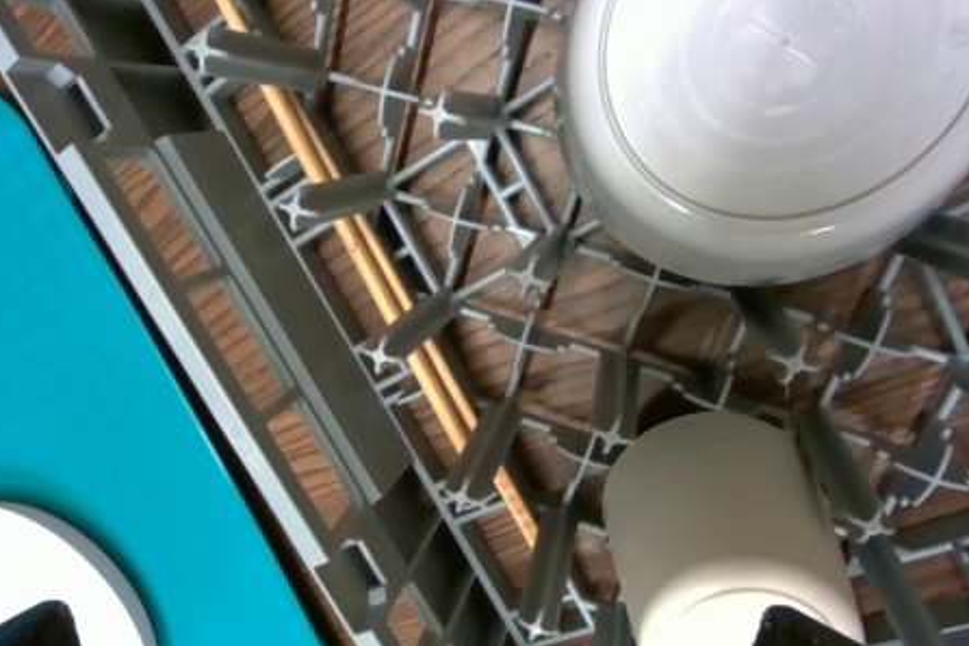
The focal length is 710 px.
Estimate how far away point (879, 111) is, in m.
0.152
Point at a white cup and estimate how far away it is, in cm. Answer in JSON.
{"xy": [718, 527], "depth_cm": 19.1}
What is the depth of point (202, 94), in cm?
28.6
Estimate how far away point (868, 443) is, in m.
0.258
